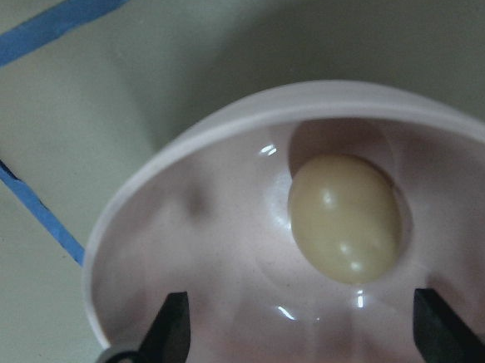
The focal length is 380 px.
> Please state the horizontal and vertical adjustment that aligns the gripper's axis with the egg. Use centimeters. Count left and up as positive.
[-1.5, 4.5]
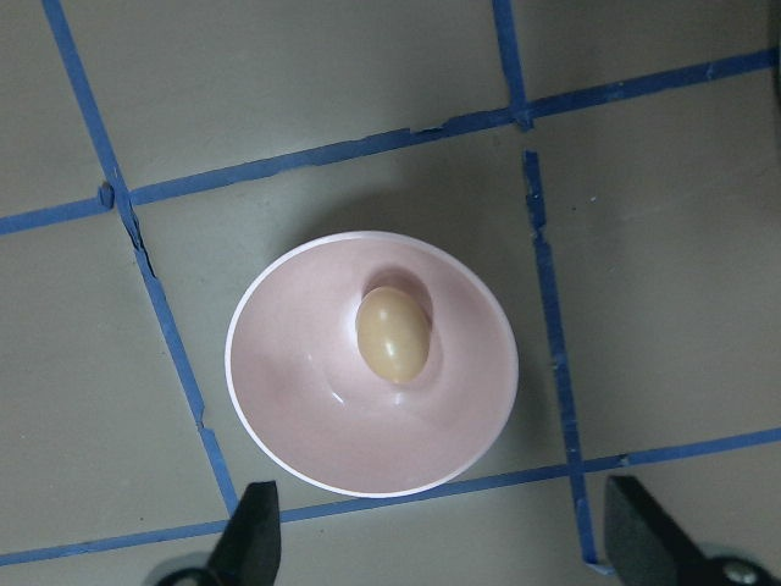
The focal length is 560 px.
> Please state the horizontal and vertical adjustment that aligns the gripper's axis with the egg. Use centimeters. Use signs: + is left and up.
[1.3, 2.5]
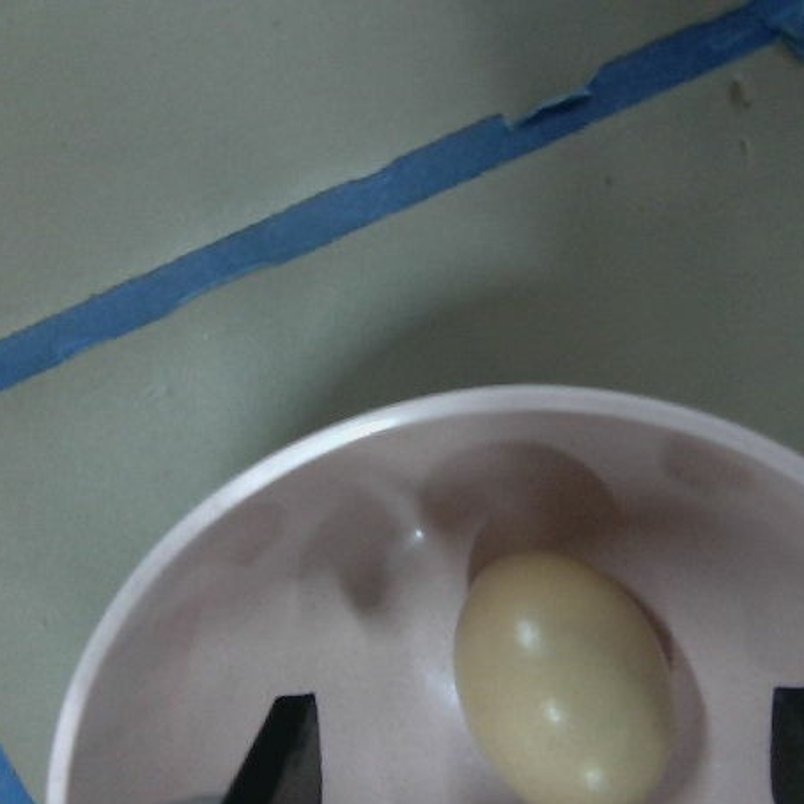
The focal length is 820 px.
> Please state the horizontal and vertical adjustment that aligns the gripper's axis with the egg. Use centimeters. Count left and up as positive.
[-0.5, 0.8]
